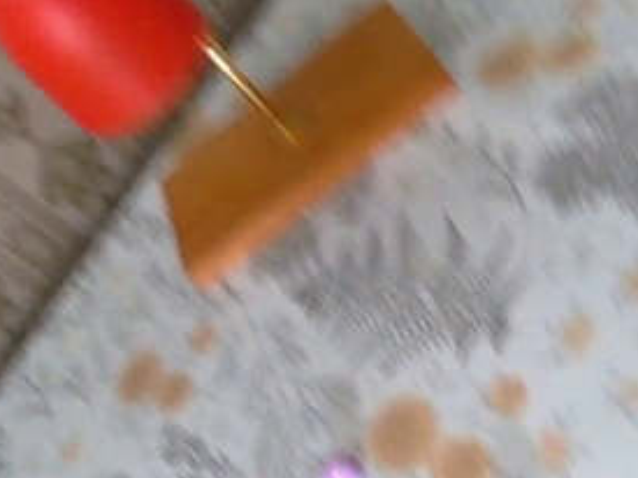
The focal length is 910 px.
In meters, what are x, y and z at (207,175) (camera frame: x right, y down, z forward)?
(-0.080, -0.045, 0.648)

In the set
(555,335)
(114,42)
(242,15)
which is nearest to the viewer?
(114,42)

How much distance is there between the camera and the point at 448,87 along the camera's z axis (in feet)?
1.840

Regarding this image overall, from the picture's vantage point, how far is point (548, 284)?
44.5 cm

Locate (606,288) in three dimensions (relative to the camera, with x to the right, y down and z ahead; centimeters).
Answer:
(13.4, 2.3, 42.5)

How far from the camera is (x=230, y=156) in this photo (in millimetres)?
643

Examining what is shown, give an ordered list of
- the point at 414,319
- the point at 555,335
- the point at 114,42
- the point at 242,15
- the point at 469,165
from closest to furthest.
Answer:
the point at 114,42
the point at 555,335
the point at 414,319
the point at 469,165
the point at 242,15

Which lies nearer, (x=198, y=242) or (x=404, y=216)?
(x=404, y=216)

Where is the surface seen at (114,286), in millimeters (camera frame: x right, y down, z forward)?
(-152, 36, 671)

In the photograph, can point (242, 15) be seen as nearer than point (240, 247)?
No

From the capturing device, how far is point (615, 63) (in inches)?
19.72

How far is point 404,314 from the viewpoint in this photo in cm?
48.9

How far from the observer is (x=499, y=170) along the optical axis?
507 millimetres

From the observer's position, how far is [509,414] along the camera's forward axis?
0.417m

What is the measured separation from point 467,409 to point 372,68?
0.260 m

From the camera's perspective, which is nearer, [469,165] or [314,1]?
[469,165]

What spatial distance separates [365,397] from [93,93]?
204 mm

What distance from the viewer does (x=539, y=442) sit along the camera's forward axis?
40.1cm

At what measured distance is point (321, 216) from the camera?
22.66 inches

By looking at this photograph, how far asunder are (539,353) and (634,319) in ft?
0.150

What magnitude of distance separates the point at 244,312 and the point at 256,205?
2.86 inches

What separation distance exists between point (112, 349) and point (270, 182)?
16.3 cm

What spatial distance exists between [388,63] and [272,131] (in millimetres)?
94
